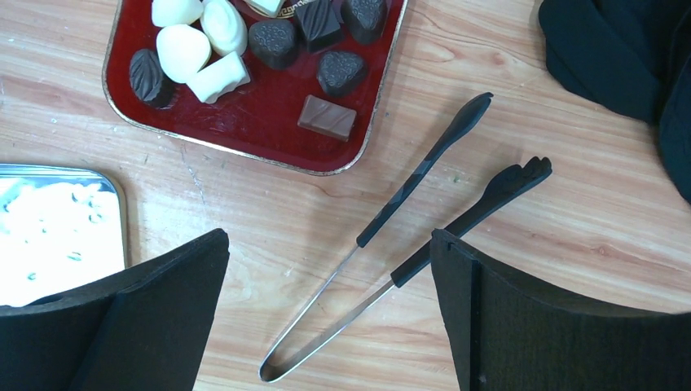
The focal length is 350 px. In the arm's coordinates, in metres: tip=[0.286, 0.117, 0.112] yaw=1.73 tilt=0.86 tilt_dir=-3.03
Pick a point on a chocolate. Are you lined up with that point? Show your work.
Chocolate: at (327, 118)
Going straight down, the gripper lands at: (326, 221)
Offset right in the image ≈ 0.001 m
Offset up in the image ≈ 0.067 m
Image right, in the arm's axes = (cos(yaw), sin(yaw)) = (cos(1.73), sin(1.73)) = (-0.159, 0.987)
Image up, in the arm's axes = (-sin(yaw), cos(yaw)) = (-0.987, -0.159)
Move = offset right * image right + offset up * image up = 0.001 * (-0.159, 0.987) + 0.067 * (-0.987, -0.159) = (-0.066, -0.010) m
Goal = tip + move = (0.286, 0.117) + (-0.066, -0.010) = (0.220, 0.107) m
Distance to move = sqrt((-0.066)^2 + (-0.010)^2) = 0.067 m
Lined up (within 0.02 m)? 0.067 >= 0.02, so no
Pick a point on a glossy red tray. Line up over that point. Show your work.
Glossy red tray: at (245, 125)
Going straight down, the gripper lands at: (326, 221)
Offset right in the image ≈ -0.054 m
Offset up in the image ≈ 0.065 m
Image right, in the arm's axes = (cos(yaw), sin(yaw)) = (cos(1.73), sin(1.73)) = (-0.159, 0.987)
Image up, in the arm's axes = (-sin(yaw), cos(yaw)) = (-0.987, -0.159)
Move = offset right * image right + offset up * image up = -0.054 * (-0.159, 0.987) + 0.065 * (-0.987, -0.159) = (-0.056, -0.064) m
Goal = tip + move = (0.286, 0.117) + (-0.056, -0.064) = (0.230, 0.053) m
Distance to move = sqrt((-0.056)^2 + (-0.064)^2) = 0.085 m
Lined up to begin with (within 0.02 m)? 0.085 >= 0.02, so no
